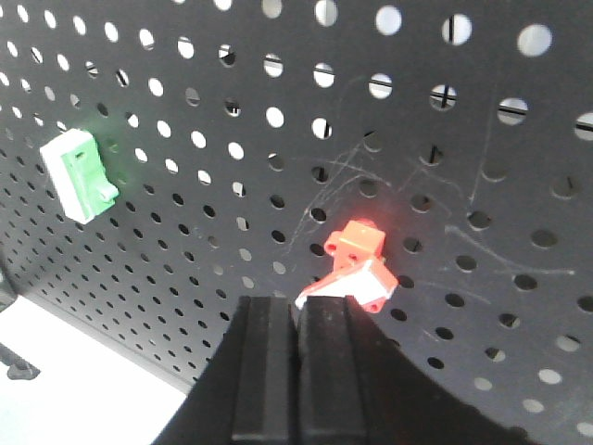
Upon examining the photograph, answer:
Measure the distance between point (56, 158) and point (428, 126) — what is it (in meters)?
0.143

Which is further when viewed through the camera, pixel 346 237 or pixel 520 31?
pixel 346 237

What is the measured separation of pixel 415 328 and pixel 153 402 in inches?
8.54

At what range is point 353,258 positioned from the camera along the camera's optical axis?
15.1 cm

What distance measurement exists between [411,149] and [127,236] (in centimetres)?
16.2

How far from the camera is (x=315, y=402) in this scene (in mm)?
71

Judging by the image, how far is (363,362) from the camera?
83 millimetres

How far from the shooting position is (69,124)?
0.688 ft

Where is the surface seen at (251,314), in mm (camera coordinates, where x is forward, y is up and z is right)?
(107, -25, -10)

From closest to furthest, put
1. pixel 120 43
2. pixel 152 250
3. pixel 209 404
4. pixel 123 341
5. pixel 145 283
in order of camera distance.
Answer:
1. pixel 209 404
2. pixel 120 43
3. pixel 152 250
4. pixel 145 283
5. pixel 123 341

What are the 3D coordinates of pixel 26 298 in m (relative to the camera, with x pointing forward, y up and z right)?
(0.372, -0.073, -0.216)

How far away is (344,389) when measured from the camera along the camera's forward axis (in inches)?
2.91

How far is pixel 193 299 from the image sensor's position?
23.7cm

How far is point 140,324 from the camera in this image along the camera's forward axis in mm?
285

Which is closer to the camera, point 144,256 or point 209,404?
point 209,404

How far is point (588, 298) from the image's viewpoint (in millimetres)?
133

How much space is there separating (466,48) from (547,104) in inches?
0.94

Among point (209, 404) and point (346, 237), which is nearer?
point (209, 404)

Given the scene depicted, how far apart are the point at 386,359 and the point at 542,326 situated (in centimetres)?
8.5

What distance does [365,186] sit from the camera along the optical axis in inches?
5.92

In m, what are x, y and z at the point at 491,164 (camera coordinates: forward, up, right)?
(0.127, 0.012, 0.054)

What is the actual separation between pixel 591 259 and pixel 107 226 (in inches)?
8.44

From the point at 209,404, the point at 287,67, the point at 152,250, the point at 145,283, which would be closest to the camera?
the point at 209,404
